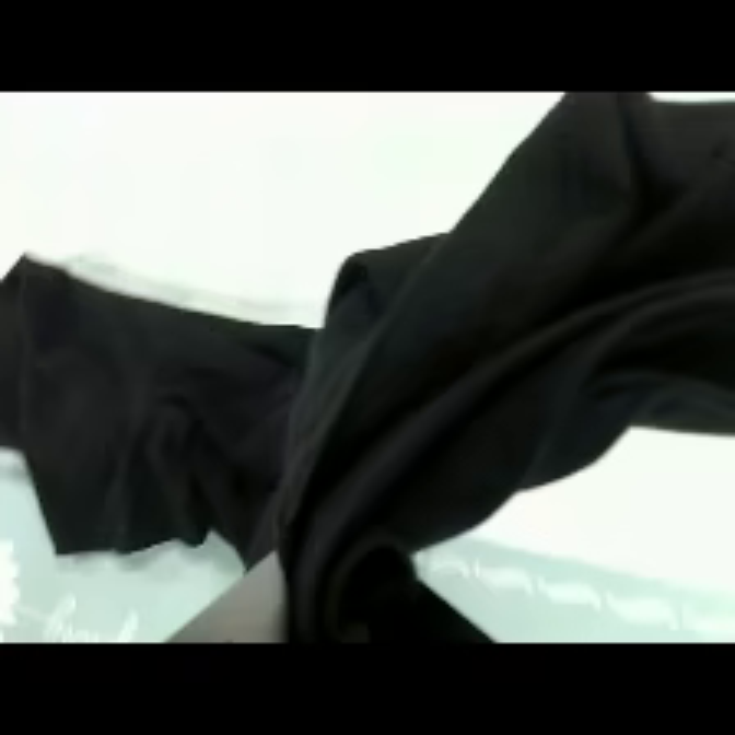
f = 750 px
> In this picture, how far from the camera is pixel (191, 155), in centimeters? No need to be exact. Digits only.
53
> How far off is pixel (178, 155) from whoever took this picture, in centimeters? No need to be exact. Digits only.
53
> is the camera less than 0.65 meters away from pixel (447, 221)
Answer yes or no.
yes
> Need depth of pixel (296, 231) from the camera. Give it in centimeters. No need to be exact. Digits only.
48
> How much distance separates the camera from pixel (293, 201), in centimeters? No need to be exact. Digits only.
48
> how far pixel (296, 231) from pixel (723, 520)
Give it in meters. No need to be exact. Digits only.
0.29
